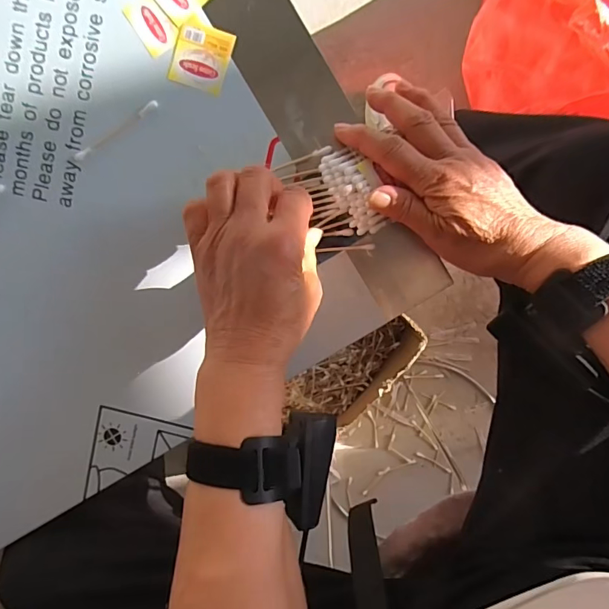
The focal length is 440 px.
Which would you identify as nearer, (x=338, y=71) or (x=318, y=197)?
(x=318, y=197)

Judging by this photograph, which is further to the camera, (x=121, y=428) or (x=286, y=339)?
(x=121, y=428)

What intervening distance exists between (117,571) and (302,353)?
0.248 meters

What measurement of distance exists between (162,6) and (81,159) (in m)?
0.124

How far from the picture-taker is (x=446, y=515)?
38.5 centimetres

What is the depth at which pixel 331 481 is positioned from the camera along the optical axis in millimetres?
819

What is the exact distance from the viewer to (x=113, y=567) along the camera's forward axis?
370 mm

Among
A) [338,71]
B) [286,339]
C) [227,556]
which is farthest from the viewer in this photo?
[338,71]

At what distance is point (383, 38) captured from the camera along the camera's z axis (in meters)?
0.747

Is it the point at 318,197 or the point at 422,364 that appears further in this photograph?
the point at 422,364

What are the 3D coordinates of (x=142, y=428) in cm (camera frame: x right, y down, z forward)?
(-13.1, 10.0, 35.5)

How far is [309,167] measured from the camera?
1.061 ft

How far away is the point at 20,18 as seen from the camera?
1.049ft

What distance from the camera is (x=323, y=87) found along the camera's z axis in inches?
12.54

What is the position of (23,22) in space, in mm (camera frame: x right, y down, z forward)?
(-204, -205, 319)

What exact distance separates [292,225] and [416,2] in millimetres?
684

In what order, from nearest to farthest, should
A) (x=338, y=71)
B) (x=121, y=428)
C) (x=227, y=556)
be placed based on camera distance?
(x=227, y=556) < (x=121, y=428) < (x=338, y=71)

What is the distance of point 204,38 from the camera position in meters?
0.317

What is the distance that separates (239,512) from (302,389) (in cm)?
48.8

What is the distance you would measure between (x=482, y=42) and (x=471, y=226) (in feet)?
1.742

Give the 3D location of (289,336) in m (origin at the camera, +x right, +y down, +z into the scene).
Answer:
(-0.009, 0.019, 0.269)

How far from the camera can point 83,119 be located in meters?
0.328

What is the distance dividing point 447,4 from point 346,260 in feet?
2.126
